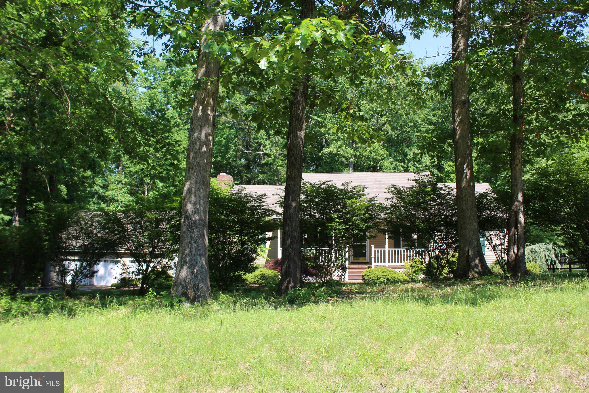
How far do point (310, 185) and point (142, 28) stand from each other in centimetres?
722

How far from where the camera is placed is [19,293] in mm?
10984

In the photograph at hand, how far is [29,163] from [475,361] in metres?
18.8

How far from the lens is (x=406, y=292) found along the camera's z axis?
9.25 meters

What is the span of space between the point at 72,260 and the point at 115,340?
28.7 feet

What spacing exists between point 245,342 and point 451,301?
4.16 m

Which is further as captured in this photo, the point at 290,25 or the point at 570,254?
the point at 570,254

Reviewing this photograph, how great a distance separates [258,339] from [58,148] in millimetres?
10850

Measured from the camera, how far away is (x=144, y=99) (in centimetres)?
3359

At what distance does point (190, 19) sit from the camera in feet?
25.2

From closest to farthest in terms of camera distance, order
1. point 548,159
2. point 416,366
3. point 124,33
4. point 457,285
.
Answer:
point 416,366 → point 457,285 → point 124,33 → point 548,159

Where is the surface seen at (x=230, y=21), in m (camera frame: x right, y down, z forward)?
(-2.03, -5.57, 12.94)

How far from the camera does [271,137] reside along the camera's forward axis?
39.2 meters

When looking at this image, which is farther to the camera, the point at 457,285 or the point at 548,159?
the point at 548,159

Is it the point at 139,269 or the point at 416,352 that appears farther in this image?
the point at 139,269

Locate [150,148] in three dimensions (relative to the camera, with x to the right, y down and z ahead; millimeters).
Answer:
(-5272, -1755, 14812)

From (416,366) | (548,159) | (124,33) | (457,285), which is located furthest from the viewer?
(548,159)

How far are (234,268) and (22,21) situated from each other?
8.84m

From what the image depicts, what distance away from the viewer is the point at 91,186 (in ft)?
88.5

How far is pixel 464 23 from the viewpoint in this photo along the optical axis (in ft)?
36.9

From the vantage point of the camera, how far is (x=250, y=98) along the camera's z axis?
1142 cm

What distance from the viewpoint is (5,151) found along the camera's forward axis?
13.0 meters

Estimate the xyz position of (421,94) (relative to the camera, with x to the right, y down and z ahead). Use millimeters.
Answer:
(4100, -3314, 13117)
